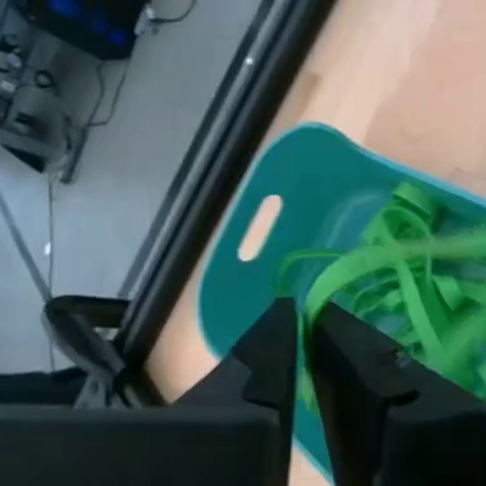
- What is the distance that the fingertips are from the teal basket at (232, 289)? (Unit: cm) Leave out the unit.
= 9.2
